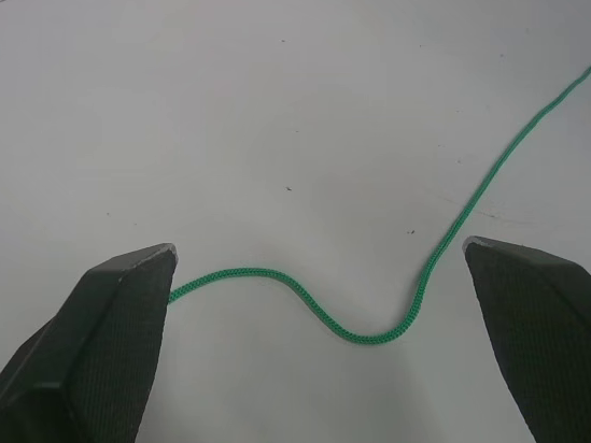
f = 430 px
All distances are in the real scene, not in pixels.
| distance pixel 351,365 to pixel 565,354 | 7.3 centimeters. |
| camera depth of pixel 139,281 | 7.8 centimeters. |
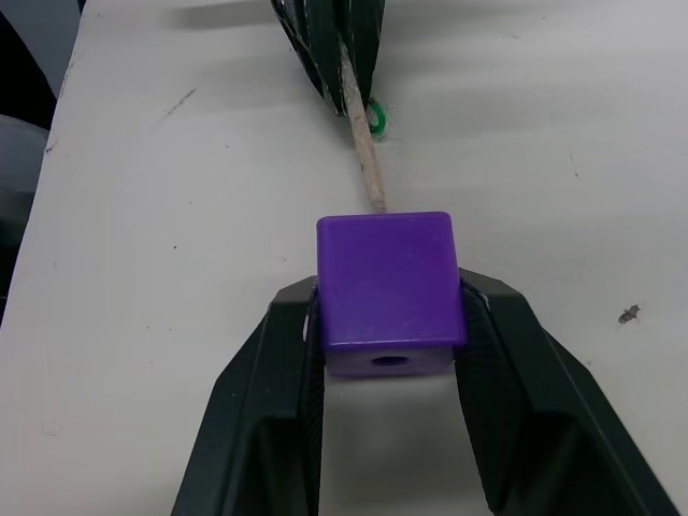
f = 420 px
| distance pixel 415,447 to pixel 79,152 | 13.8 centimeters. |
| camera depth of pixel 450,335 | 7.7 centimeters. |
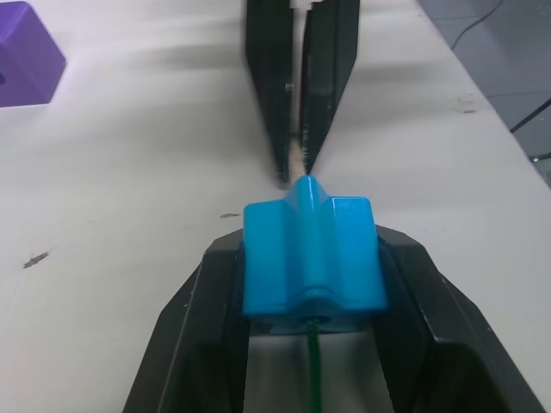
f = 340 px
| distance pixel 374,189 to pixel 281,230 | 4.6 centimeters. |
| camera depth of pixel 374,189 | 11.0 centimeters. |
